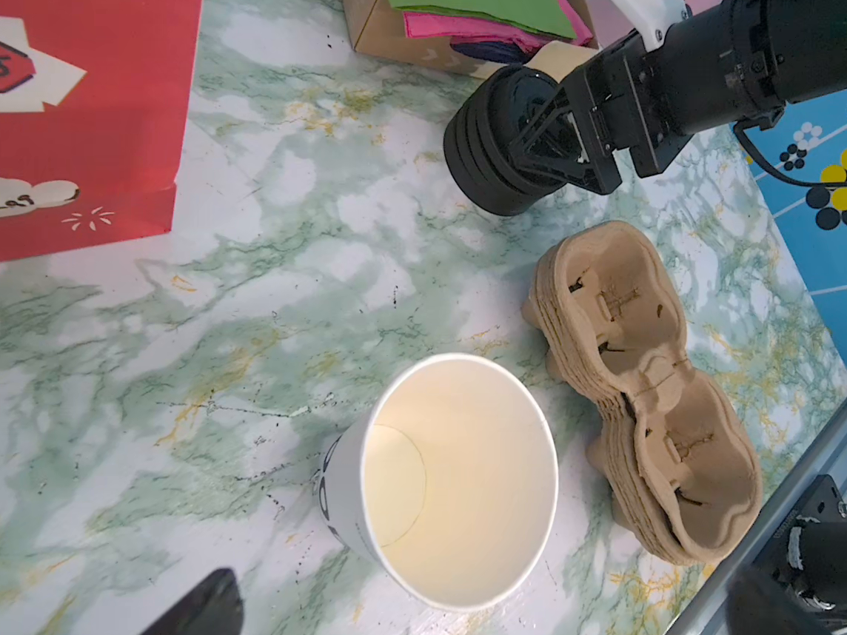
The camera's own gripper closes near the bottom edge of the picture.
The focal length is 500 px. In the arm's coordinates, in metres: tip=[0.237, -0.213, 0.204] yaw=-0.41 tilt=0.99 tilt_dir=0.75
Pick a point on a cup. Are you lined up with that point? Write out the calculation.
Cup: pixel (438, 479)
Spot straight below the gripper: (270, 560)
Gap right in the image ≈ 0.083 m
Gap up in the image ≈ 0.037 m
Image right, in the arm's axes = (cos(yaw), sin(yaw)) = (cos(-0.41), sin(-0.41)) = (0.917, -0.399)
Image up, in the arm's axes = (-sin(yaw), cos(yaw)) = (0.399, 0.917)
Move = gap right × image right + gap up × image up = 0.083 × (0.917, -0.399) + 0.037 × (0.399, 0.917) = (0.091, 0.001) m
Goal = tip + move = (0.237, -0.213) + (0.091, 0.001) = (0.328, -0.212) m
Length of the move = √(0.091² + 0.001²) = 0.091 m
Lined up (within 0.02 m)? 0.091 ≥ 0.02, so no
